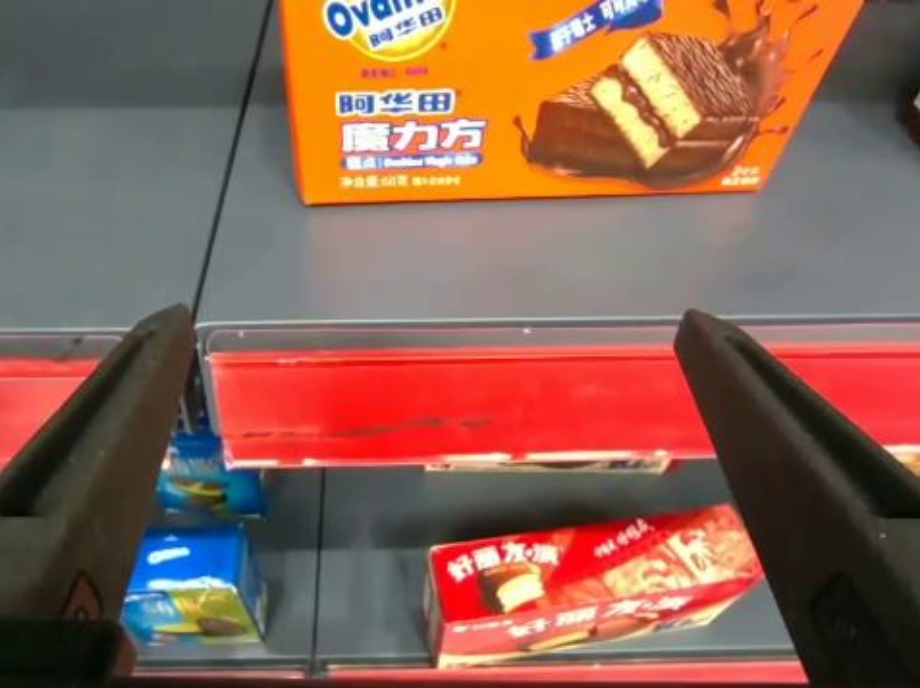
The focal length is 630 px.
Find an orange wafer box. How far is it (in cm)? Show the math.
Position in the image: (552, 97)
Endpoints: (290, 103), (809, 103)
Apparent size = 809 - 290 = 519 px
True size ≈ 17.7 cm
Distance = focal length · true size / apparent size = 630 · 17.7 / 519 = 21.5 cm
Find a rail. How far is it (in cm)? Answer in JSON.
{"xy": [552, 396], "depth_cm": 20.8}
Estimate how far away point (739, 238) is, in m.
0.23
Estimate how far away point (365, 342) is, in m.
0.21
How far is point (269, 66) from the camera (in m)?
0.31
